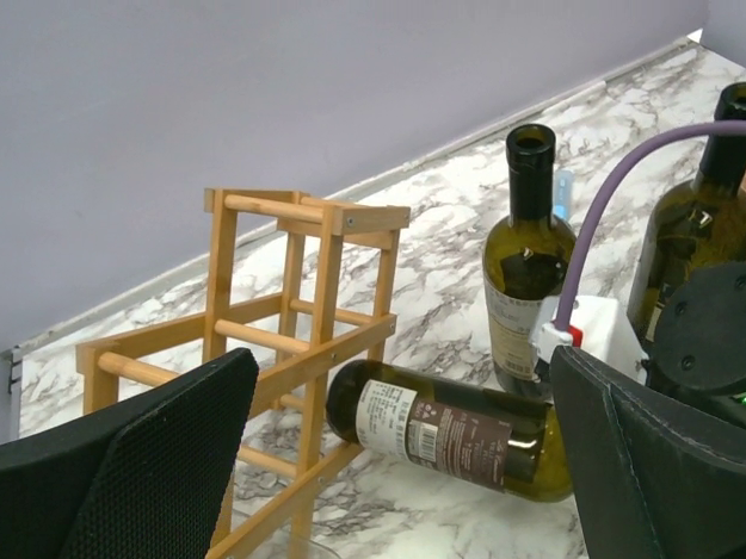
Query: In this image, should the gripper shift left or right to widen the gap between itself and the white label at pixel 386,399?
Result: Right
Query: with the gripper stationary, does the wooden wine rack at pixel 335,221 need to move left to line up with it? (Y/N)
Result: N
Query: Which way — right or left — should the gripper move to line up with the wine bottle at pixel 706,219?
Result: Right
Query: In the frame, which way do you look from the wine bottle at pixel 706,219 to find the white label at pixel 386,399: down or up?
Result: Down
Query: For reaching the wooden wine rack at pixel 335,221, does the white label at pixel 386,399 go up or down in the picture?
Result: Up
